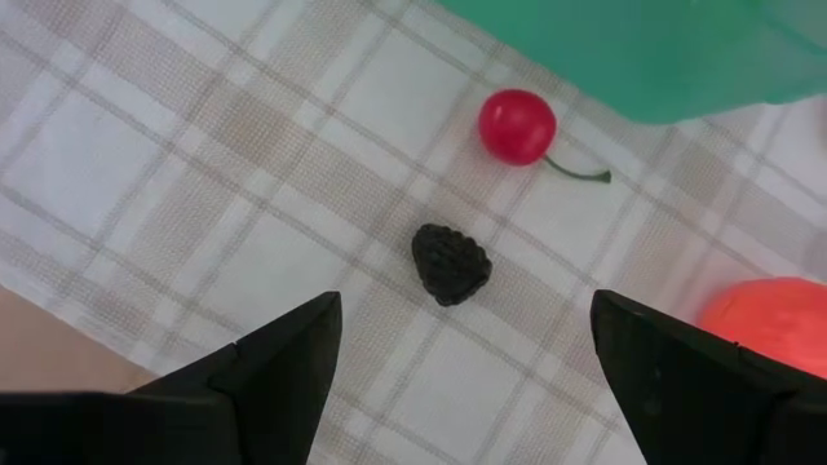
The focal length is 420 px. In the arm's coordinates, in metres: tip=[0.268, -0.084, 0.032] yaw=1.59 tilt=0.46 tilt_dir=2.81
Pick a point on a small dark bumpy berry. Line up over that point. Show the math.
Small dark bumpy berry: pixel (452, 260)
Going straight down, the gripper lands at: (437, 303)
Offset right in the image ≈ 0.003 m
Offset up in the image ≈ 0.014 m
Image right, in the arm's axes = (cos(yaw), sin(yaw)) = (cos(1.59), sin(1.59)) = (-0.019, 1.000)
Image up, in the arm's axes = (-sin(yaw), cos(yaw)) = (-1.000, -0.019)
Move = offset right × image right + offset up × image up = 0.003 × (-0.019, 1.000) + 0.014 × (-1.000, -0.019) = (-0.014, 0.003) m
New position = tip + move = (0.268, -0.084) + (-0.014, 0.003) = (0.254, -0.081) m
Length of the move = √((-0.014)² + 0.003²) = 0.014 m
Lined up to begin with (within 0.02 m)? 0.014 < 0.02, so yes
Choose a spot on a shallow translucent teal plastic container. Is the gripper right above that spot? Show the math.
Shallow translucent teal plastic container: pixel (676, 58)
Going straight down, the gripper lands at: (437, 303)
Offset right in the image ≈ 0.059 m
Offset up in the image ≈ 0.068 m
Image right, in the arm's axes = (cos(yaw), sin(yaw)) = (cos(1.59), sin(1.59)) = (-0.019, 1.000)
Image up, in the arm's axes = (-sin(yaw), cos(yaw)) = (-1.000, -0.019)
Move = offset right × image right + offset up × image up = 0.059 × (-0.019, 1.000) + 0.068 × (-1.000, -0.019) = (-0.069, 0.058) m
New position = tip + move = (0.268, -0.084) + (-0.069, 0.058) = (0.199, -0.026) m
Length of the move = √((-0.069)² + 0.058²) = 0.090 m
Lined up (within 0.02 m)? 0.090 ≥ 0.02, so no
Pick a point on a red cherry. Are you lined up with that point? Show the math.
Red cherry: pixel (518, 122)
Going straight down, the gripper lands at: (437, 303)
Offset right in the image ≈ 0.024 m
Offset up in the image ≈ 0.058 m
Image right, in the arm's axes = (cos(yaw), sin(yaw)) = (cos(1.59), sin(1.59)) = (-0.019, 1.000)
Image up, in the arm's axes = (-sin(yaw), cos(yaw)) = (-1.000, -0.019)
Move = offset right × image right + offset up × image up = 0.024 × (-0.019, 1.000) + 0.058 × (-1.000, -0.019) = (-0.058, 0.023) m
New position = tip + move = (0.268, -0.084) + (-0.058, 0.023) = (0.210, -0.061) m
Length of the move = √((-0.058)² + 0.023²) = 0.062 m
Lined up (within 0.02 m)? 0.062 ≥ 0.02, so no
